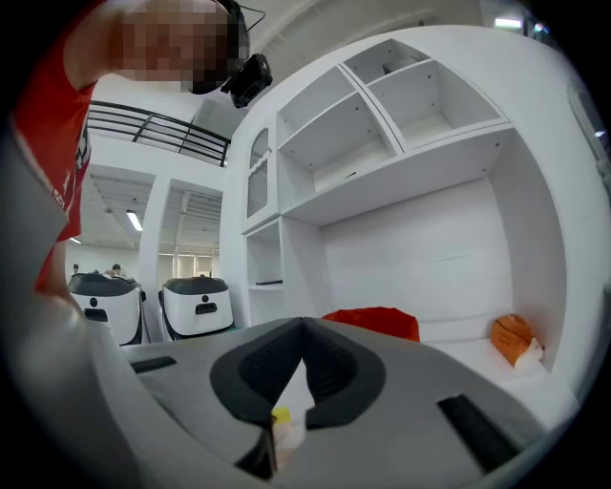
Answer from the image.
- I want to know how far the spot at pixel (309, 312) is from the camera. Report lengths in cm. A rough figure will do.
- 48 centimetres
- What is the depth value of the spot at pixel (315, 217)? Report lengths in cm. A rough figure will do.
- 53 centimetres
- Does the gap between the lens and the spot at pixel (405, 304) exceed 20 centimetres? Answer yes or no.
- yes
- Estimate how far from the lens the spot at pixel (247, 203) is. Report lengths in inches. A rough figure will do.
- 25 inches
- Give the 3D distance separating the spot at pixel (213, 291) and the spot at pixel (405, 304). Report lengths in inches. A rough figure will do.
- 47 inches
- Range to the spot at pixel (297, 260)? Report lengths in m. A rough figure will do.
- 0.49 metres
